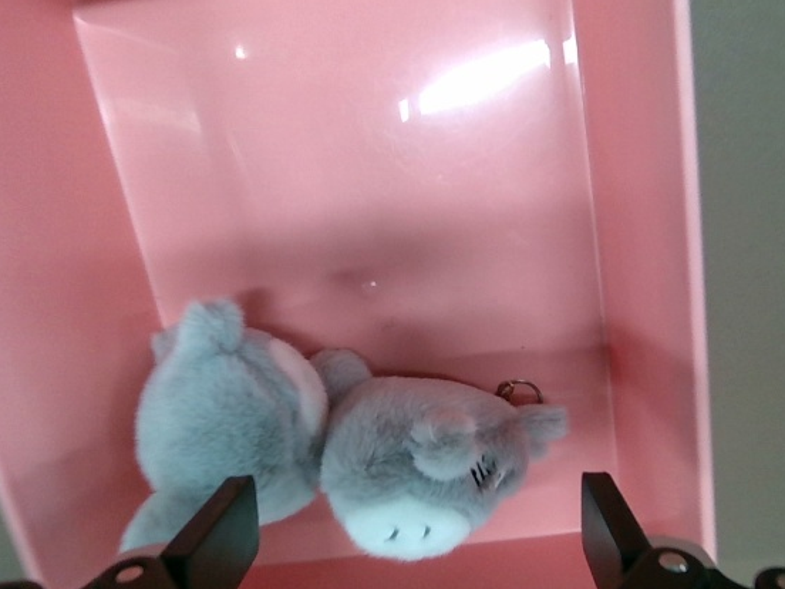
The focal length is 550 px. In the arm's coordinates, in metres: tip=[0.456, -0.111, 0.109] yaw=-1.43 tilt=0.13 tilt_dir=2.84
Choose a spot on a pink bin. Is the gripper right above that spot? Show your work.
Pink bin: pixel (418, 147)
Going straight down, the gripper lands at: (434, 399)
Error right in the picture: about -0.008 m
Error up in the picture: about 0.099 m
Picture right, in the arm's axes = (cos(yaw), sin(yaw)) = (cos(-1.43), sin(-1.43)) = (0.140, -0.990)
Picture up, in the arm's axes = (-sin(yaw), cos(yaw)) = (0.990, 0.140)
Move = error right * picture right + error up * picture up = -0.008 * (0.140, -0.990) + 0.099 * (0.990, 0.140) = (0.097, 0.022) m
Goal = tip + move = (0.456, -0.111) + (0.097, 0.022) = (0.553, -0.089) m
Distance to move = sqrt(0.097^2 + 0.022^2) = 0.099 m
Lined up (within 0.02 m)? 0.099 >= 0.02, so no
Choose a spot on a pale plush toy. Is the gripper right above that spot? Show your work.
Pale plush toy: pixel (425, 455)
Going straight down, the gripper lands at: (434, 399)
Error right in the picture: about -0.002 m
Error up in the picture: about -0.013 m
Picture right, in the arm's axes = (cos(yaw), sin(yaw)) = (cos(-1.43), sin(-1.43)) = (0.140, -0.990)
Picture up, in the arm's axes = (-sin(yaw), cos(yaw)) = (0.990, 0.140)
Move = error right * picture right + error up * picture up = -0.002 * (0.140, -0.990) + (-0.013) * (0.990, 0.140) = (-0.013, 0.000) m
Goal = tip + move = (0.456, -0.111) + (-0.013, 0.000) = (0.443, -0.111) m
Distance to move = sqrt((-0.013)^2 + 0.000^2) = 0.013 m
Lined up (within 0.02 m)? 0.013 < 0.02, so yes
